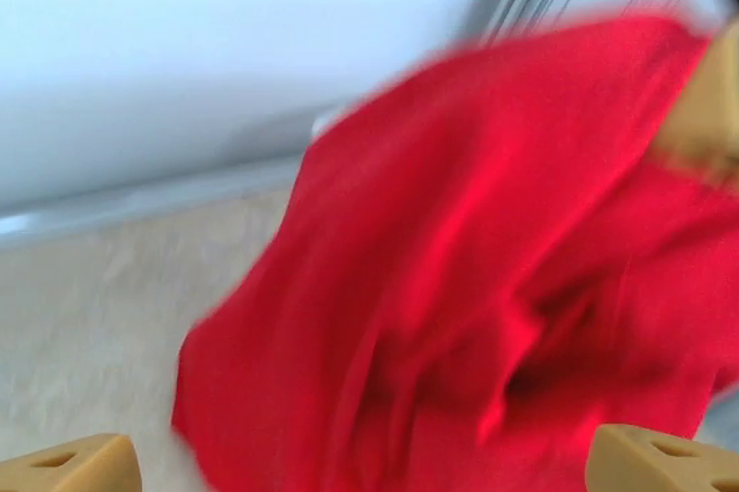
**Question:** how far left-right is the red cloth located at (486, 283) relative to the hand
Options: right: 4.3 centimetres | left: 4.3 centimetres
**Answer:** right: 4.3 centimetres

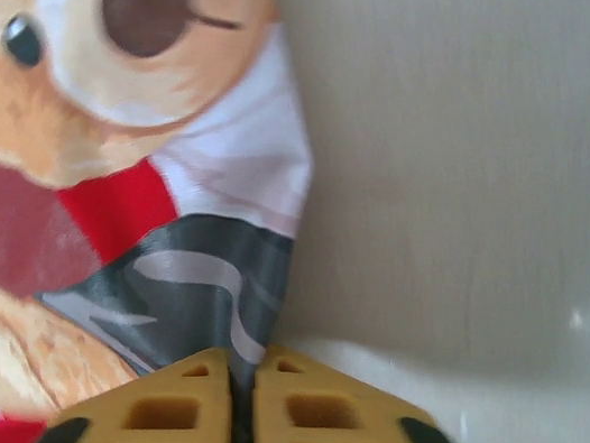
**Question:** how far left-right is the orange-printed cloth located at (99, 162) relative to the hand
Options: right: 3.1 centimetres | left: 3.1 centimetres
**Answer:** left: 3.1 centimetres

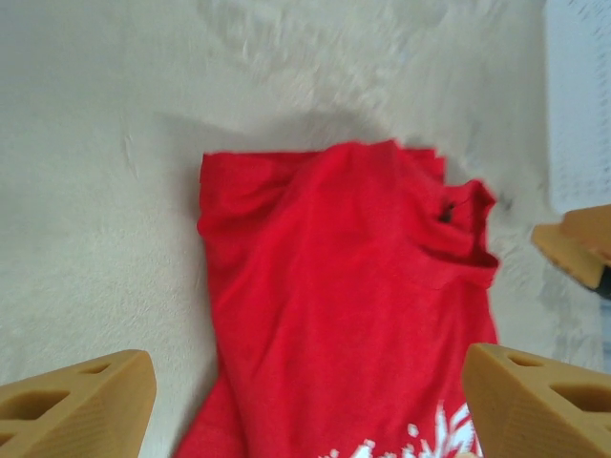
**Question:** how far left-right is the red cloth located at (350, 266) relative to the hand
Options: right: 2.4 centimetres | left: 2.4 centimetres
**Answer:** right: 2.4 centimetres

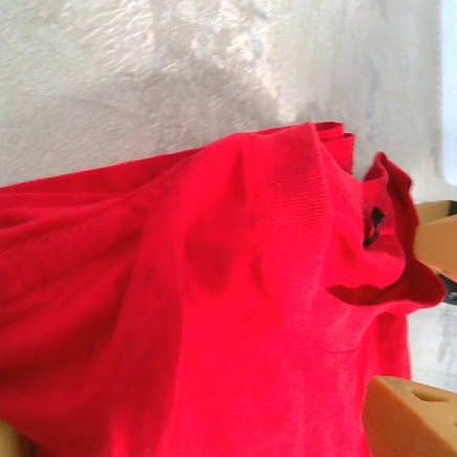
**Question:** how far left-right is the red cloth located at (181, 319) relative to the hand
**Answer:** Left: 0.4 centimetres

